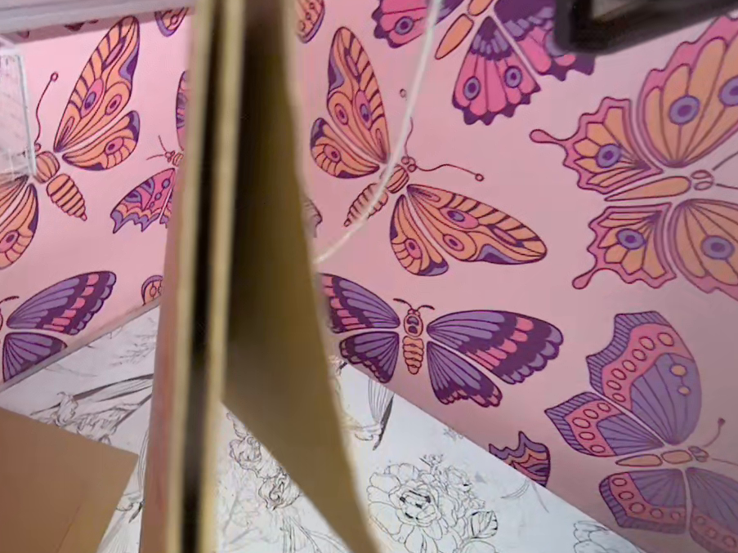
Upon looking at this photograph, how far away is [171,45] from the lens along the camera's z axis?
0.663 m

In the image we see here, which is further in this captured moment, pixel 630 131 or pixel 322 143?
pixel 322 143

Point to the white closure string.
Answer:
(416,93)

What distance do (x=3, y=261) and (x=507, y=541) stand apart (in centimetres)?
62.1

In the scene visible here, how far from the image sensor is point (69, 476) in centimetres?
51.0

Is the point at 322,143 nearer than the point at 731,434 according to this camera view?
No

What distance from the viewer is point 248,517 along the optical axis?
0.553 meters

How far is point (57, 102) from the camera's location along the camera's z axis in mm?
539

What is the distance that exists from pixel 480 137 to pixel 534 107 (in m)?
0.054

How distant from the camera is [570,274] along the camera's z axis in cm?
67.5

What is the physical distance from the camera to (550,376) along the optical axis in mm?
720

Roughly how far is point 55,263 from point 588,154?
0.579 m

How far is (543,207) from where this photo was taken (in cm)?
66.3

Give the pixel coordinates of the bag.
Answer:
(194, 355)

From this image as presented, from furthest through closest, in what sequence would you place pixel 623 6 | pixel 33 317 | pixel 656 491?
pixel 656 491 → pixel 33 317 → pixel 623 6

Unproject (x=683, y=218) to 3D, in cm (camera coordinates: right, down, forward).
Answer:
(25.9, -4.4, 61.5)

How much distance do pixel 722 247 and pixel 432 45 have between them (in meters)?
0.316

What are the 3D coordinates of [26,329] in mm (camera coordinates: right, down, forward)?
(-423, 59, 600)

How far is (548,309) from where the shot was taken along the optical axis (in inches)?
27.40
